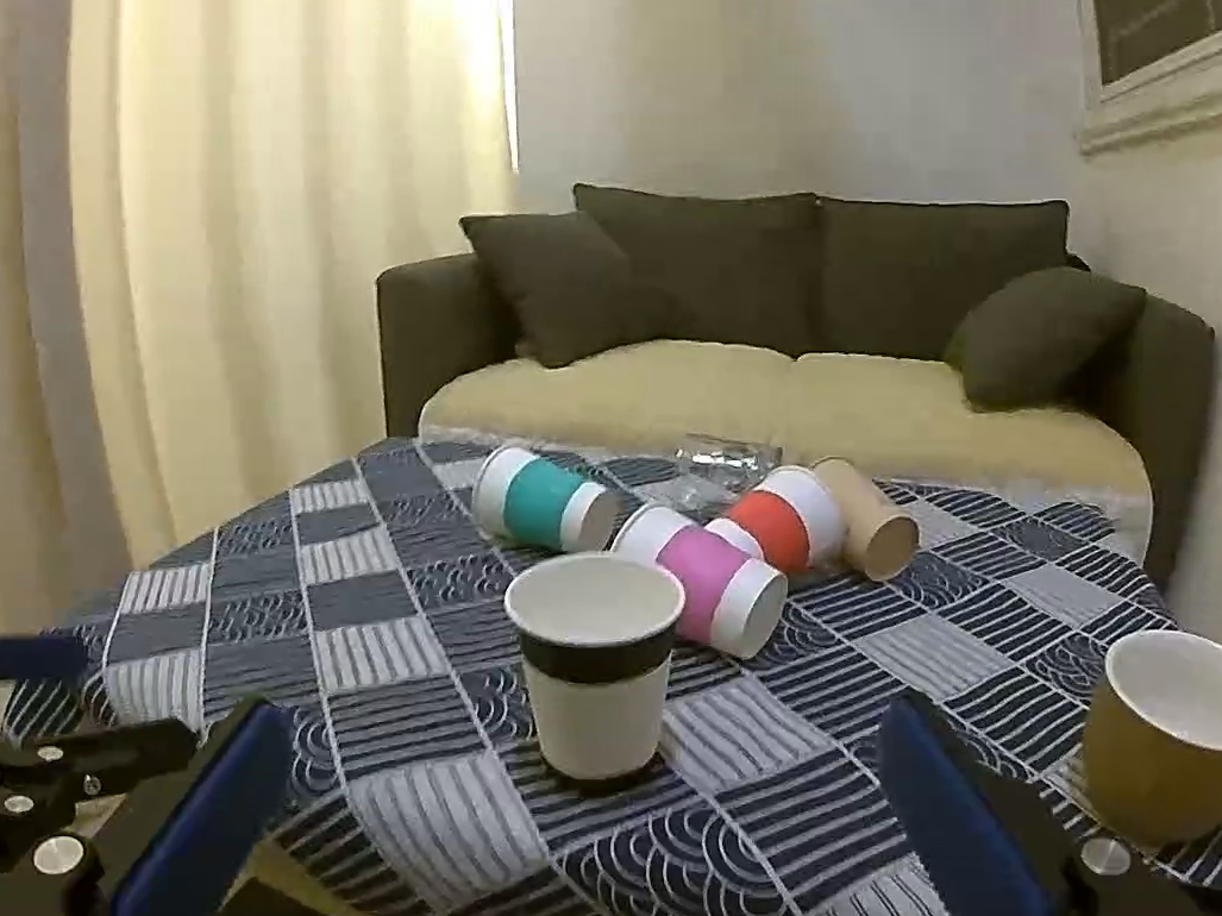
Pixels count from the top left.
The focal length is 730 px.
**Any idea how wide the black-banded white paper cup at column 596, row 618 is, in inches?**
2.4 inches

**Camera distance of the black-banded white paper cup at column 596, row 618, in inches?**
11.8 inches

**Okay, and how long is the black-banded white paper cup at column 596, row 618, in inches?**
4.0 inches

**I'd like the distance from the camera to the tan mug at column 1178, row 735. Use inches.**
8.1 inches

